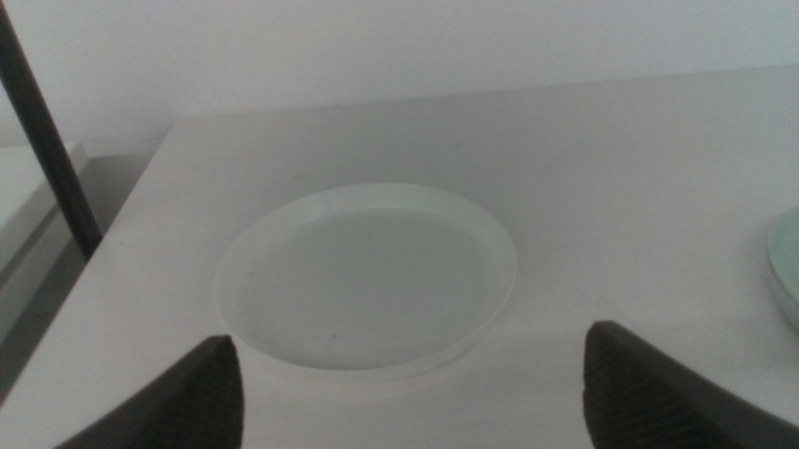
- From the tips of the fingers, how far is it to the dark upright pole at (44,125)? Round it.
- about 37 cm
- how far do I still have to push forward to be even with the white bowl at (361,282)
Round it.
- about 22 cm
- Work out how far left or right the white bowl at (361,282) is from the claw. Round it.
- 3 cm to the left
